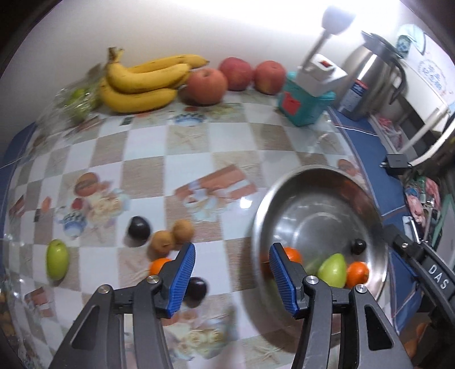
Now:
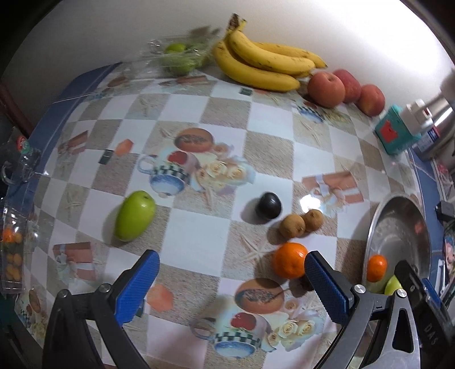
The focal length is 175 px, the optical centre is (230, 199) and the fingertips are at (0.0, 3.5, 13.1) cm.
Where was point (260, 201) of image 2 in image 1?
[129, 227]
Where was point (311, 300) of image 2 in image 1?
[209, 309]
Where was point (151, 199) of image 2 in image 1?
[63, 244]
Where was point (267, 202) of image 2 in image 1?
[134, 226]
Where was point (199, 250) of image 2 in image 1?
[102, 277]
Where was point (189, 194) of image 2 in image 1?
[88, 232]
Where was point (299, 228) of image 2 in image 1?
[165, 244]
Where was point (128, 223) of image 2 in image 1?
[53, 266]
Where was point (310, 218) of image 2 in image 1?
[174, 231]
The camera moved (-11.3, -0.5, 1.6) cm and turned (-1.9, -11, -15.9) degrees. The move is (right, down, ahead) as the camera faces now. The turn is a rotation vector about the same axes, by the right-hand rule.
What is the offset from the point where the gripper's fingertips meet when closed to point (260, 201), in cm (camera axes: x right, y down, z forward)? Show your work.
In image 1: (129, 227)
Lens distortion: too large to triangulate
Depth by eye ≈ 17.5 cm
Right of the camera = (x - centre x) × depth / focal length = (260 - 230) × 17.5 / 175 = 3.0 cm
Down from the camera = (y - centre y) × depth / focal length = (201 - 199) × 17.5 / 175 = 0.2 cm
Offset = (right, down, depth) - fingertips = (3.0, 0.2, 17.5) - (0.0, 3.5, 13.1) = (3.0, -3.3, 4.4) cm
Between the fingers? no
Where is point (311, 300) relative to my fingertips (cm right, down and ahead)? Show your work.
In image 1: (209, 309)
Lens distortion: too large to triangulate
Depth by eye ≈ 15.8 cm
Right of the camera ≈ 9.1 cm
Down from the camera ≈ 11.3 cm
Offset = (right, down, depth) - fingertips = (9.1, 11.3, 15.8) - (0.0, 3.5, 13.1) = (9.1, 7.8, 2.7) cm
Between the fingers? no
